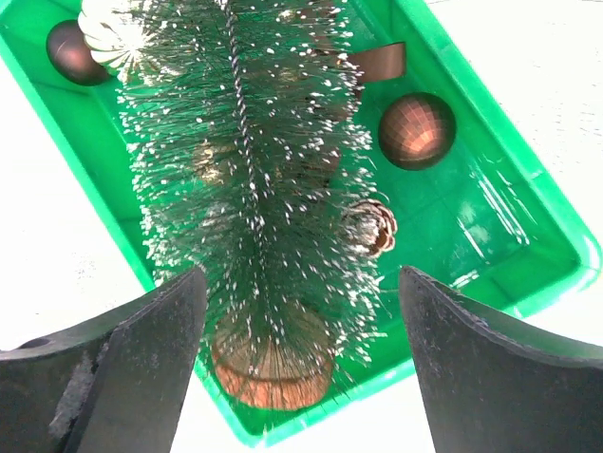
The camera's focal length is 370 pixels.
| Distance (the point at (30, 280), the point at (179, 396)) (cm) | 34 |
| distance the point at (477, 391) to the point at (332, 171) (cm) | 11 |
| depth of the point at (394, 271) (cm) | 27 |
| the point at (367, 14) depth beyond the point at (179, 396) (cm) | 14 |
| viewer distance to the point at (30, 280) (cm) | 37 |
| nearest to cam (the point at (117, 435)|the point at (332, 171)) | point at (117, 435) |
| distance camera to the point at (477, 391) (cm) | 8 |
